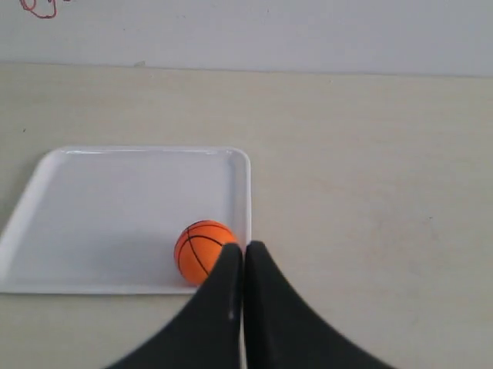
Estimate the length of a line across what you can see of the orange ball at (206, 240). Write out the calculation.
Actual size ≈ 5.6 cm
Opposite edges: (180, 271), (221, 223)
Size in pixels = sqrt((221 - 180)^2 + (271 - 223)^2) = 63 px
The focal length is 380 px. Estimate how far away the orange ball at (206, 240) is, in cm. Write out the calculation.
Distance from the camera = focal length * actual size / size in pixels = 380 * 5.6 / 63 = 33.8 cm
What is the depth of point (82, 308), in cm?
35.9
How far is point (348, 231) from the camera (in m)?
0.416
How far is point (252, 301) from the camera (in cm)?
9.0
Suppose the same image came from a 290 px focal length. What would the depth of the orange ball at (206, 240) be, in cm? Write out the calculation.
Distance from the camera = focal length * actual size / size in pixels = 290 * 5.6 / 63 = 25.8 cm
